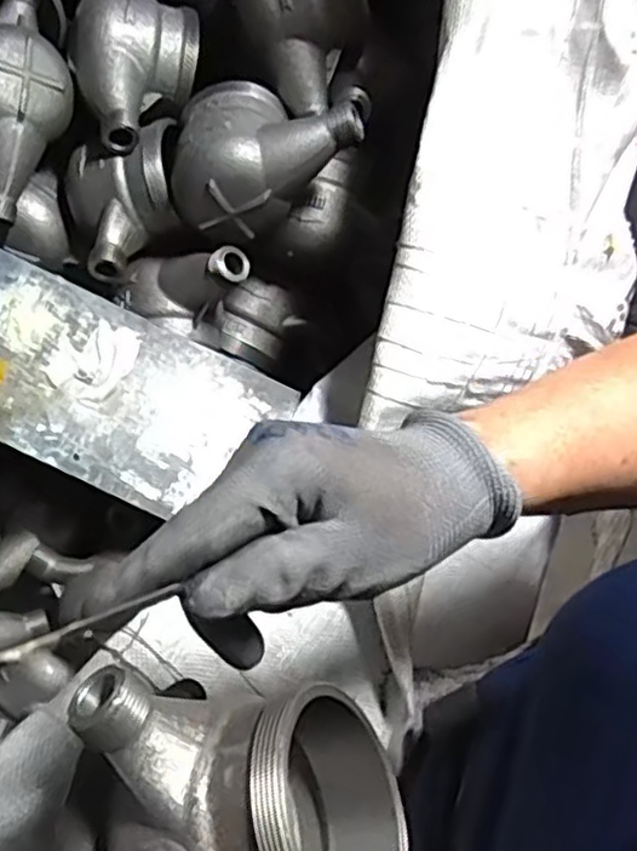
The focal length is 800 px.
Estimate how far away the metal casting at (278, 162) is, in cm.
53.0
